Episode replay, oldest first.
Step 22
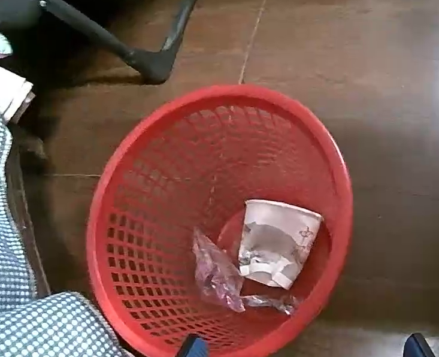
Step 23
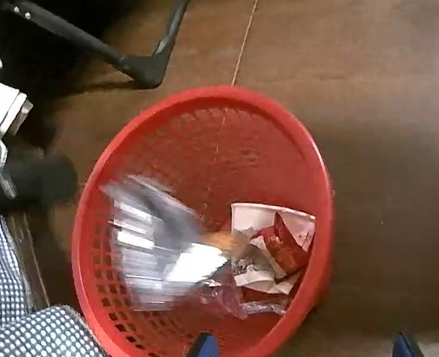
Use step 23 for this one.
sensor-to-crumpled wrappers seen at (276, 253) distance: 33.2 centimetres
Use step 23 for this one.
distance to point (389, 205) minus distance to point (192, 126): 5.2 centimetres
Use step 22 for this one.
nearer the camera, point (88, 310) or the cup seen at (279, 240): point (88, 310)
